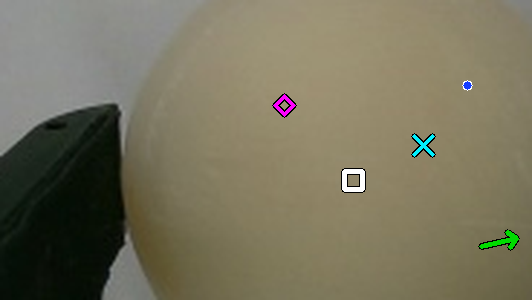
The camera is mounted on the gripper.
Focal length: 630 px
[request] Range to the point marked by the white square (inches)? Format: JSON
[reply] {"answer_in": 3.3}
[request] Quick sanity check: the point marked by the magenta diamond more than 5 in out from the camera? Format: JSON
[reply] {"answer": false}
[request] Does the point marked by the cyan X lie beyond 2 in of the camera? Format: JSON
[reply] {"answer": true}
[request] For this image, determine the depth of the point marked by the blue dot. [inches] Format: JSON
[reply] {"answer_in": 3.3}
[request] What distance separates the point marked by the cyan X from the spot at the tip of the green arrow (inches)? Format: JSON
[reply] {"answer_in": 0.7}
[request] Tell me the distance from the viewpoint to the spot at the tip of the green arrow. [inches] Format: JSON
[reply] {"answer_in": 3.3}
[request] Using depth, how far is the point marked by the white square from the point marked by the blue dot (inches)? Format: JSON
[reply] {"answer_in": 0.8}
